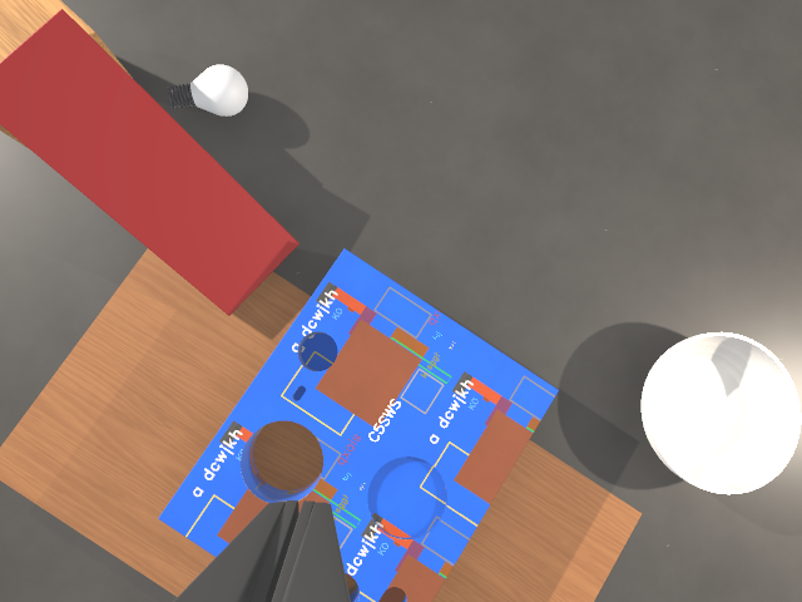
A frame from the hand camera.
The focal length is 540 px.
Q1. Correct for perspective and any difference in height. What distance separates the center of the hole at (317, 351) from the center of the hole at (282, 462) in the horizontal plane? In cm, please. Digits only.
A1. 7.5

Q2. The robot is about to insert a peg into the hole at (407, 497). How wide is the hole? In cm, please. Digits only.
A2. 5.3

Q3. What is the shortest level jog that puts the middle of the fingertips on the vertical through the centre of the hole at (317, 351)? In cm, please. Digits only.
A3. 4.1

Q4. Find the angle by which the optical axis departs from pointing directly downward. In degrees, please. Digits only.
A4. 8

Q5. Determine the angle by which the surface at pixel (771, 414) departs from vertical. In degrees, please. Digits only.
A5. 30

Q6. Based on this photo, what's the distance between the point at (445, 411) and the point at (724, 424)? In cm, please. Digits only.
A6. 22.4

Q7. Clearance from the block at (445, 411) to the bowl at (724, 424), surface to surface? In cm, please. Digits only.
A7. 6.6

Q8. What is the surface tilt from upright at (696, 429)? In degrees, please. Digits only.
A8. 90

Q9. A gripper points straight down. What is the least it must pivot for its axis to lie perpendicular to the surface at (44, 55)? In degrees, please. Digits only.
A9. 28

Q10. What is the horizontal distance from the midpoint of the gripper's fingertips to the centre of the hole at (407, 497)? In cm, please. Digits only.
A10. 7.2

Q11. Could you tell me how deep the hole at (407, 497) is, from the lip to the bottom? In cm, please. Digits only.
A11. 0.4

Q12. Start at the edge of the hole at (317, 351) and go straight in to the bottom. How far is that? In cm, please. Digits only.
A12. 2.2

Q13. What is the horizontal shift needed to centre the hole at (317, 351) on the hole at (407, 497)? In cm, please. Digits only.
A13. 11.4

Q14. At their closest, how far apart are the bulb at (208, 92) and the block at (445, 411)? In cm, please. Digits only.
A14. 13.5

